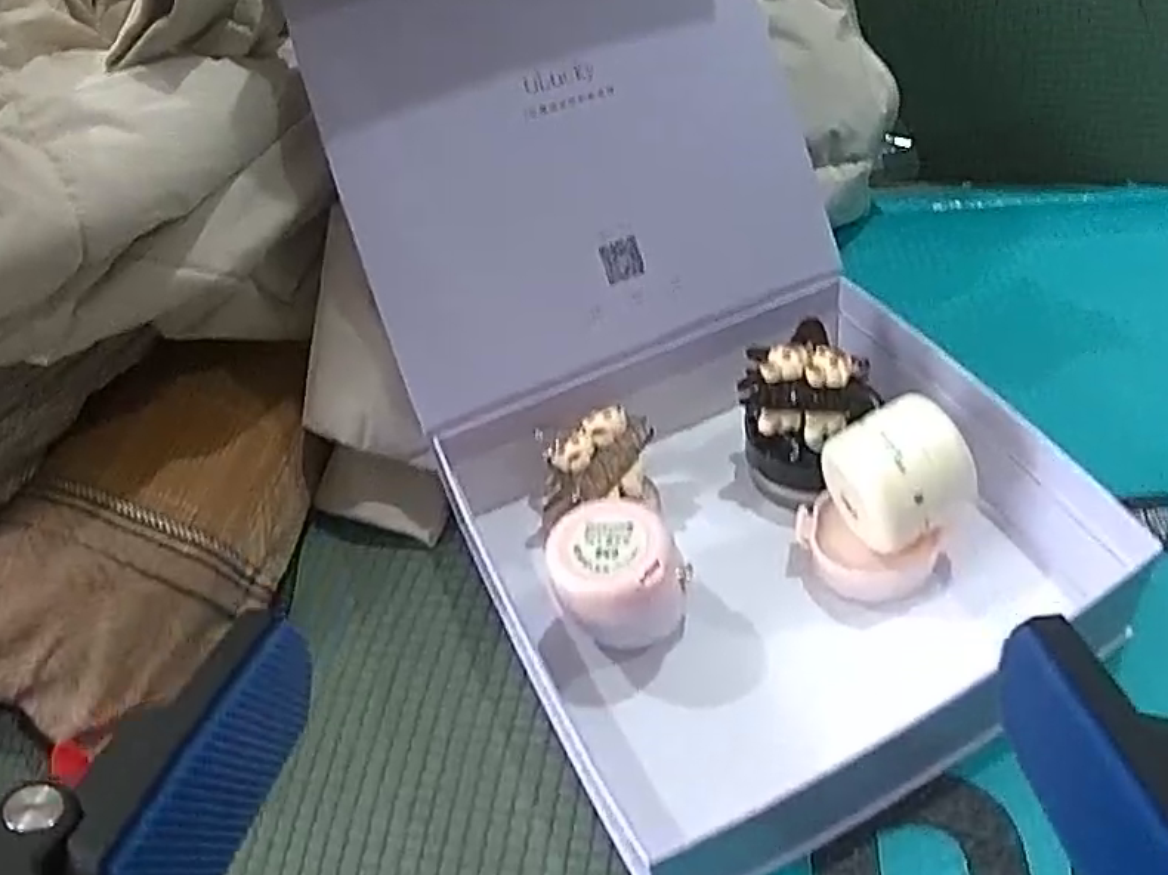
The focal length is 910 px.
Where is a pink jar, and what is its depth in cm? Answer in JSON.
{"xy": [614, 575], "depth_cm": 32.1}
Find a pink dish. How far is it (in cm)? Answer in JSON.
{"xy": [870, 571], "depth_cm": 35.4}
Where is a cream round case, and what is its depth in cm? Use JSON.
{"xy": [902, 475], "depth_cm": 33.3}
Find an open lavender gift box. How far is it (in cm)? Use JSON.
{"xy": [877, 767], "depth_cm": 27.1}
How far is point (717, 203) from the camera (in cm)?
43.1
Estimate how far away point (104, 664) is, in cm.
32.1
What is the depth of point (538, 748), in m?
0.34
